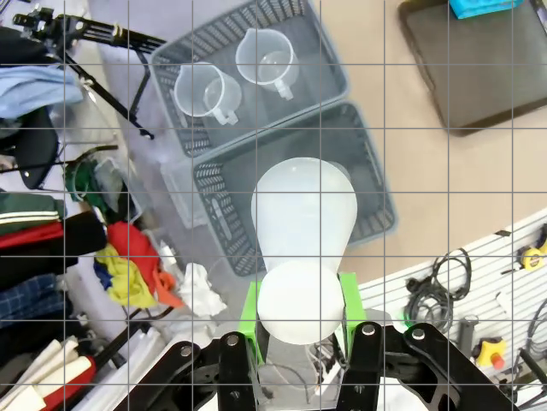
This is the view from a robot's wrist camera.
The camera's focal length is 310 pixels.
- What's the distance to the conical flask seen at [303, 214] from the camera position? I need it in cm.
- about 18.0 cm
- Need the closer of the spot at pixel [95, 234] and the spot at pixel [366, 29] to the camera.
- the spot at pixel [366, 29]
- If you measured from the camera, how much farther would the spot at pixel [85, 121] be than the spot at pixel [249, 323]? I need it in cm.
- about 156.8 cm
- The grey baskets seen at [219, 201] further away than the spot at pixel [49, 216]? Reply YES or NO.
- NO
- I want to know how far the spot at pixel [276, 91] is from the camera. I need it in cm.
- about 56.5 cm
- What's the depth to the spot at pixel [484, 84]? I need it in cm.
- about 49.1 cm
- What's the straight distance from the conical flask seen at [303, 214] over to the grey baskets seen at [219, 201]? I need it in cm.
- about 42.8 cm
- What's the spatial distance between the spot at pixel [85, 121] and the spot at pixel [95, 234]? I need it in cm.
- about 84.3 cm
